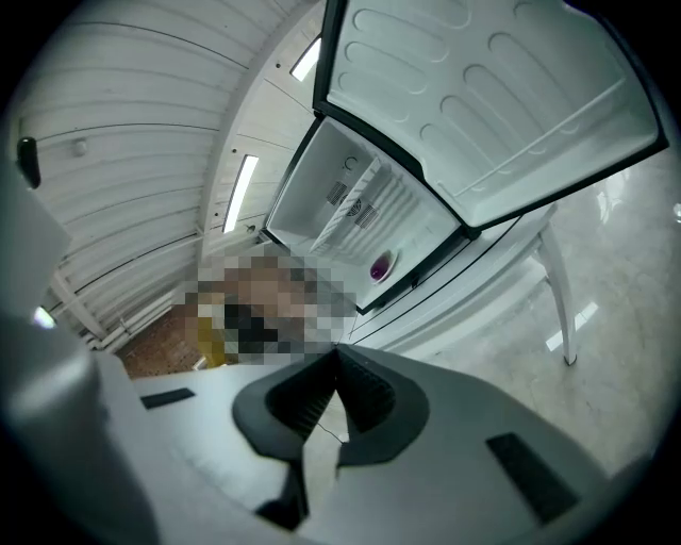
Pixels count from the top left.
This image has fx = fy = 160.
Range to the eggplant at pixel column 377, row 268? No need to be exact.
The picture puts the eggplant at pixel column 377, row 268 at a depth of 510 mm.
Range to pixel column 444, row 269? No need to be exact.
The picture puts pixel column 444, row 269 at a depth of 375 mm.
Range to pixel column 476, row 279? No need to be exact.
The picture puts pixel column 476, row 279 at a depth of 266 mm.
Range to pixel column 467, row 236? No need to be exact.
The picture puts pixel column 467, row 236 at a depth of 339 mm.
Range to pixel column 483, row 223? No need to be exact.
The picture puts pixel column 483, row 223 at a depth of 222 mm.
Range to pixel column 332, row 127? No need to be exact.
The picture puts pixel column 332, row 127 at a depth of 338 mm.
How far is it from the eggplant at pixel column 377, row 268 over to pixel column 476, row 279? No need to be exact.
Measured in 3D, the distance from the eggplant at pixel column 377, row 268 to pixel column 476, row 279 is 289 mm.
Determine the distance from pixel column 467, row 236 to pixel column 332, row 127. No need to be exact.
As the crow flies, pixel column 467, row 236 to pixel column 332, row 127 is 446 mm.
